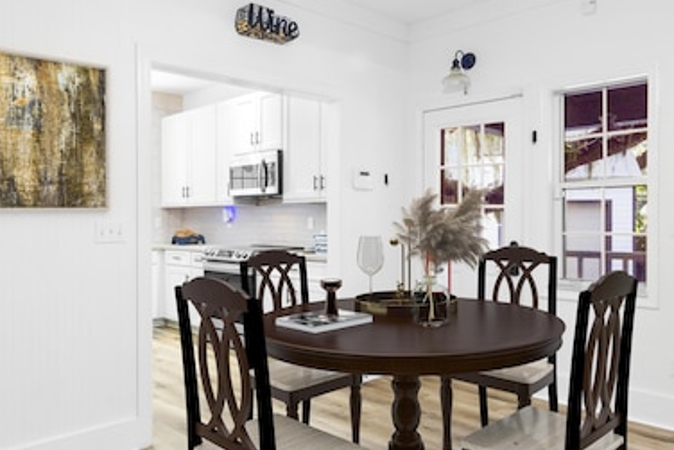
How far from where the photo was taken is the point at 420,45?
4.78m

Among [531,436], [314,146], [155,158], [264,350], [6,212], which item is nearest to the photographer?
[264,350]

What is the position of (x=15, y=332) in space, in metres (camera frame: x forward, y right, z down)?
(2.68, -1.44, 0.48)

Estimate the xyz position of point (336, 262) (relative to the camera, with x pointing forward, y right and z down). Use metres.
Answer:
(4.41, -0.01, 0.27)

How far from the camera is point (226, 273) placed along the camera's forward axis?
18.5 ft

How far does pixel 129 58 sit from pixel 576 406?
8.39 ft

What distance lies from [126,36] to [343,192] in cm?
188

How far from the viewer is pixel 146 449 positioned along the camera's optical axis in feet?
10.2

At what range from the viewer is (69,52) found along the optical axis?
284cm

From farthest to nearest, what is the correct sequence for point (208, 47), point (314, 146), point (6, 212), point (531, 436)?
point (314, 146) > point (208, 47) > point (6, 212) > point (531, 436)

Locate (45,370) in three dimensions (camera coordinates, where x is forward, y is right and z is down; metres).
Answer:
(2.78, -1.35, 0.67)

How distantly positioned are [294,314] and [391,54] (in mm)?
2872

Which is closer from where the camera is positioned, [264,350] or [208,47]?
[264,350]

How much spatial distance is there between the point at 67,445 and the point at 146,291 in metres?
0.81

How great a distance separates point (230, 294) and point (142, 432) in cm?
184

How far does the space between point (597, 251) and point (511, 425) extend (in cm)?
229

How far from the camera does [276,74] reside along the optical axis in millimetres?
3844

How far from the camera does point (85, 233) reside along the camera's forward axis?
2915 millimetres

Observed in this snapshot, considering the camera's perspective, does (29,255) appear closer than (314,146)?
Yes

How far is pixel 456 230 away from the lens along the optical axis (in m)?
2.29

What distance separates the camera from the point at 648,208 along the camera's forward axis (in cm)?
370

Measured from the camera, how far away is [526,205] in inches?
168

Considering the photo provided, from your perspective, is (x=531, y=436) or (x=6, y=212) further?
(x=6, y=212)
